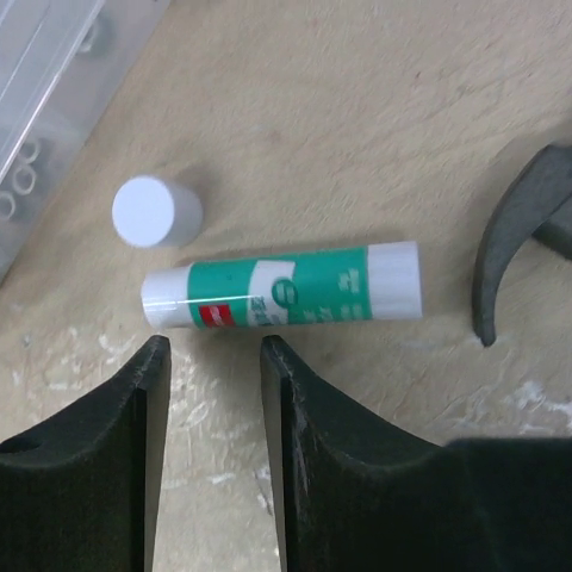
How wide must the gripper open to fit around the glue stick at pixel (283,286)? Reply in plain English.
Somewhere near 0.018 m.

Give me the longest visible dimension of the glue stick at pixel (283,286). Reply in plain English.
I'd guess 0.074 m.

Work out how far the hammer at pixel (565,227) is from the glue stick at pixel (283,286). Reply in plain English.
Best guess: 0.064 m.

